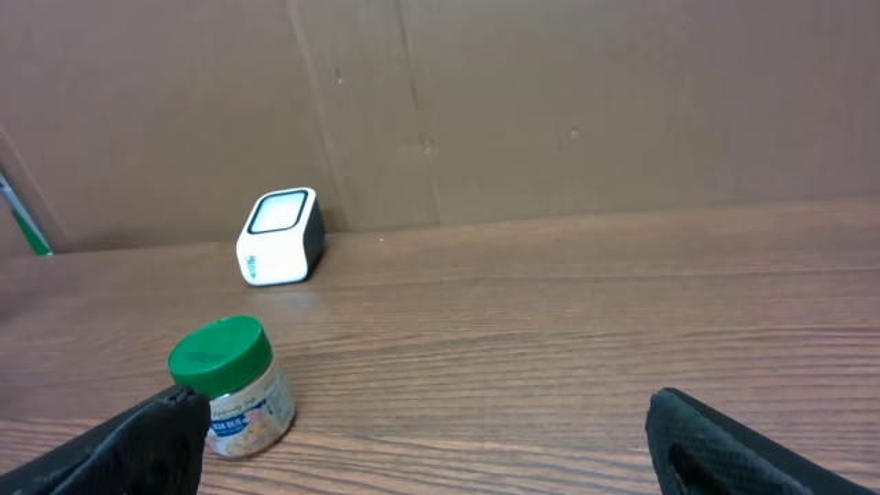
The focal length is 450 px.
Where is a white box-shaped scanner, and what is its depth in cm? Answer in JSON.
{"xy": [279, 246], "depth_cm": 54.9}
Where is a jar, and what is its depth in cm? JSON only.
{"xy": [222, 359], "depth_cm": 29.9}
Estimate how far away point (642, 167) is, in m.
0.56
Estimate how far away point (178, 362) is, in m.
0.30
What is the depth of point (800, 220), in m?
0.49
